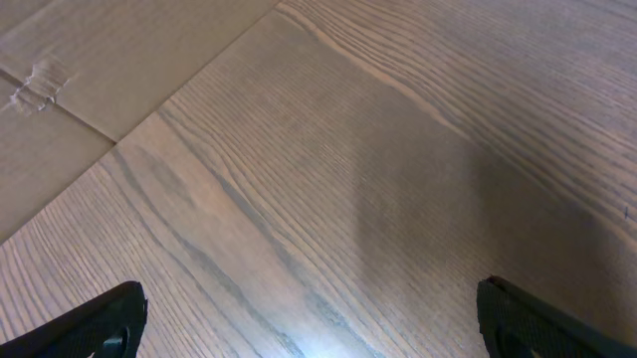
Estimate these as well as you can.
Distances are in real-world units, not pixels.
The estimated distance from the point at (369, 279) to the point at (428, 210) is 8cm.
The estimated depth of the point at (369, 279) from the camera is 27cm.
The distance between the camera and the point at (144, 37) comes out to 33cm.
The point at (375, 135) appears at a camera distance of 32cm.
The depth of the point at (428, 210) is 28cm.
